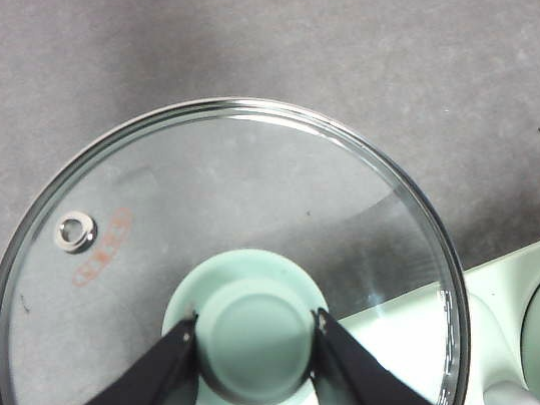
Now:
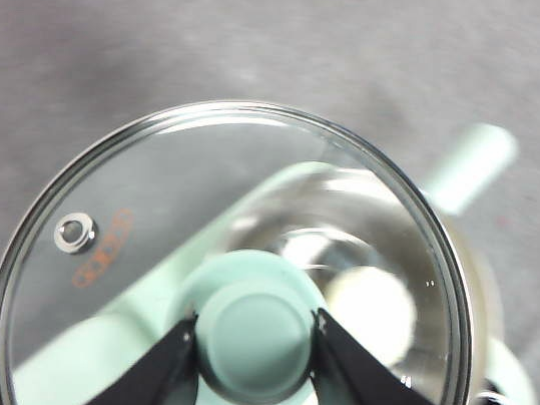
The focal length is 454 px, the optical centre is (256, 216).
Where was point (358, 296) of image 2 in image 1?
out of view
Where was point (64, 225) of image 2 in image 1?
moved
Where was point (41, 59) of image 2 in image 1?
[387, 38]
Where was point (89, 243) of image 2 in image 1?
moved
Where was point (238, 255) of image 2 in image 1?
moved
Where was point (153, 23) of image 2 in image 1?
[494, 33]
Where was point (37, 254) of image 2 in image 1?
moved
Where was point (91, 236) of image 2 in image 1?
moved
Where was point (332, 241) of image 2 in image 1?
out of view
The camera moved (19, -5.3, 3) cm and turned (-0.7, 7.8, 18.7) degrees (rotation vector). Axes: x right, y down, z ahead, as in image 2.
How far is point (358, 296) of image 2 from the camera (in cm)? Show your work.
Same point in image 1: out of view, so can't triangulate
Depth by eye ~ 17.7 cm
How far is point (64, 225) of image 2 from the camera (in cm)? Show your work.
Same point in image 1: it moved, so can't triangulate
Depth by eye ~ 15.0 cm
